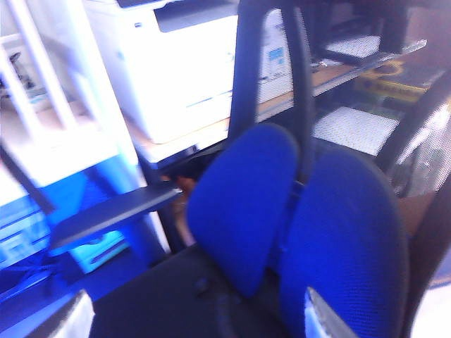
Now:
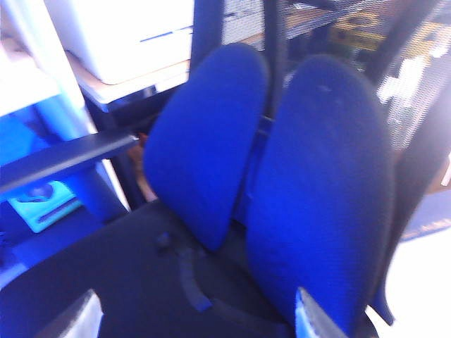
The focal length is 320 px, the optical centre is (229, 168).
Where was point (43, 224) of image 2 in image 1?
[94, 265]
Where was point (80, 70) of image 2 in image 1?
[134, 131]
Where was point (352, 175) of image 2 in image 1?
[372, 248]
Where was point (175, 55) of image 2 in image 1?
[216, 115]
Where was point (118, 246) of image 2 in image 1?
[161, 289]
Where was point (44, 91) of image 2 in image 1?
[105, 152]
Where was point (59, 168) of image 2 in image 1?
[114, 221]
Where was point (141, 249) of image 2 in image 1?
[181, 293]
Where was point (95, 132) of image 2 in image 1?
[145, 185]
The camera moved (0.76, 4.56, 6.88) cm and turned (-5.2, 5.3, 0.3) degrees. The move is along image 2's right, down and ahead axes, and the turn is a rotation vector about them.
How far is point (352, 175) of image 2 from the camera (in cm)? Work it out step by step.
In image 1: (372, 248)
Lens distortion: small
With the camera's turn undone = (372, 248) rotated by (5.2, -5.3, -0.3) degrees = (336, 215)
Parallax in y = 215 - 175 = 40 px
Pixels from centre = 215 - 168 = 47 px
Depth = (focal length * move down - pixels from centre * move ahead) / parallax = (320 * 4.56 - 47 * 6.88) / 40 = (1459.2 - 323.36) / 40 = 1135.84 / 40 = 28.4 cm
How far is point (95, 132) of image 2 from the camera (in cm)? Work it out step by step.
In image 1: (145, 185)
Lens distortion: small
With the camera's turn undone = (145, 185) rotated by (5.2, -5.3, -0.3) degrees = (113, 157)
Parallax in y = 157 - 132 = 25 px
Pixels from centre = 157 - 168 = -11 px
Depth = (focal length * move down - pixels from centre * move ahead) / parallax = (320 * 4.56 - (-11) * 6.88) / 25 = (1459.2 - (-75.68)) / 25 = 1534.88 / 25 = 61.4 cm
